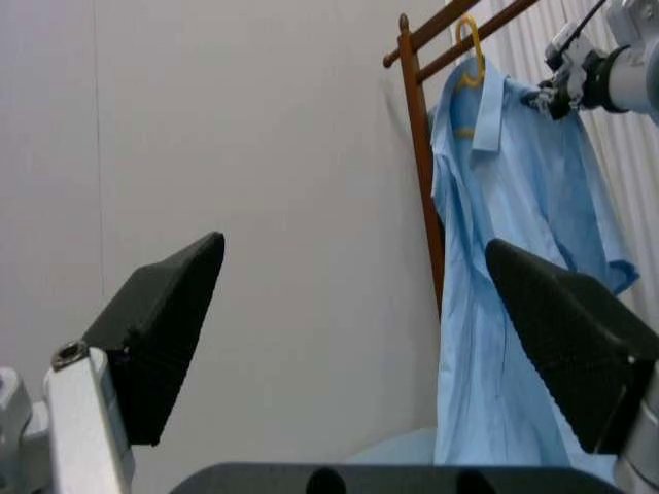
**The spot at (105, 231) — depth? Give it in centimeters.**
50.0 centimeters

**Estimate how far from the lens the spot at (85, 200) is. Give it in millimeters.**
489 millimeters

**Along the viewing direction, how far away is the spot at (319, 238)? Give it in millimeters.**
749 millimeters

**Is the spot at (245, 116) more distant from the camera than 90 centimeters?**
No

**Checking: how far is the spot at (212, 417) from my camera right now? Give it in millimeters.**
576 millimeters

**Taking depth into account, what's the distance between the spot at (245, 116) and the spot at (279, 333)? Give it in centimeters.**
33.6 centimeters

